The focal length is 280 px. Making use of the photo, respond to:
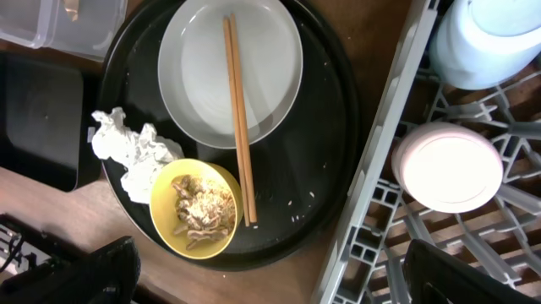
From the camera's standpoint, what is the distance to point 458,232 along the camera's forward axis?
0.272 meters

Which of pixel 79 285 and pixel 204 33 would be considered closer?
pixel 79 285

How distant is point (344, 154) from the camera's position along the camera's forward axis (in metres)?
0.299

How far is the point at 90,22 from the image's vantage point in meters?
0.344

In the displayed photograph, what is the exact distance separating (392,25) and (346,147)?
5.18 inches

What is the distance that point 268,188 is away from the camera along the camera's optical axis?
33.5 centimetres

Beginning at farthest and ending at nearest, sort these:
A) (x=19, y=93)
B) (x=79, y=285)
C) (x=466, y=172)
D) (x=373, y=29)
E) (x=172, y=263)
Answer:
(x=19, y=93) → (x=172, y=263) → (x=373, y=29) → (x=466, y=172) → (x=79, y=285)

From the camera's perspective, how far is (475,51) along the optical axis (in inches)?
6.87

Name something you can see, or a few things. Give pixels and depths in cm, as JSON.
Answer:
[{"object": "pink cup", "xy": [446, 165], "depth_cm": 17.9}]

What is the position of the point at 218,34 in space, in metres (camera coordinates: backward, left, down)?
(-0.333, 0.060, -0.143)

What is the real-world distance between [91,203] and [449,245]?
502mm

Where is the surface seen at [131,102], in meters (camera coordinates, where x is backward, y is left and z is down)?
(-0.393, 0.197, -0.071)

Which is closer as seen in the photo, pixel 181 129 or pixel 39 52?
pixel 181 129

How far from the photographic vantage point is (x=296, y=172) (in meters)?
0.322

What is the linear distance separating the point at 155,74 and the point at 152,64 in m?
0.014

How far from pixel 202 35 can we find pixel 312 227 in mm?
267

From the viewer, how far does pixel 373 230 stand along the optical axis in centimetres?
29.0

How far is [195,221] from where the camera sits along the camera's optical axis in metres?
0.345
